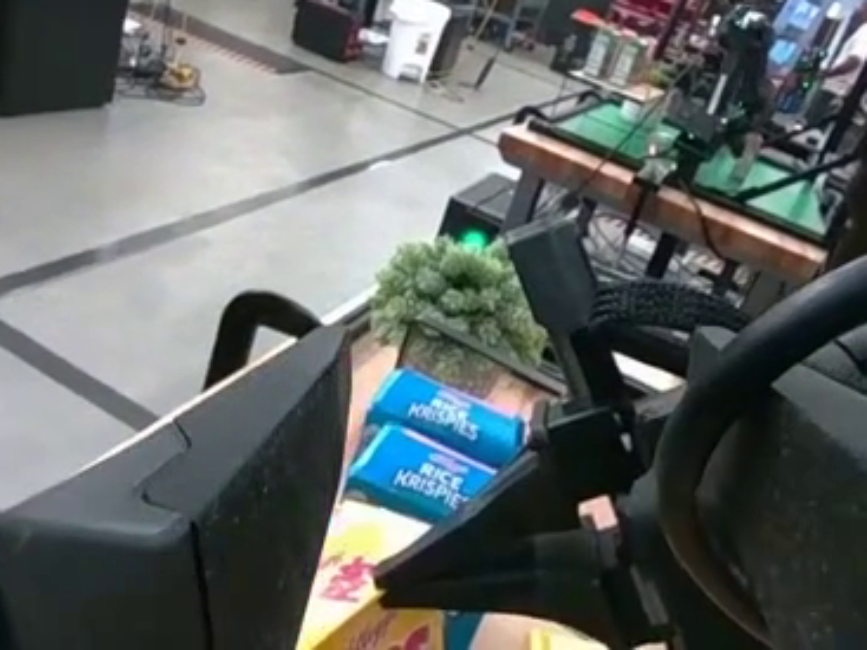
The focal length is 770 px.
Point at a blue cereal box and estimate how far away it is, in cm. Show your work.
Location: (416, 481)
Edges: (402, 514), (433, 445)
Apparent span = √((433 - 402)² + (514 - 445)²) = 76 px
Real span ≈ 3.4 cm
Depth = focal length × real span / apparent span = 770 × 3.4 / 76 = 34.4 cm
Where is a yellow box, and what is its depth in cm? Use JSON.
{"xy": [343, 615], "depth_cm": 26.0}
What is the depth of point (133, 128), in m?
3.502
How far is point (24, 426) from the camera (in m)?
1.724
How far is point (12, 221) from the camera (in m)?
2.467
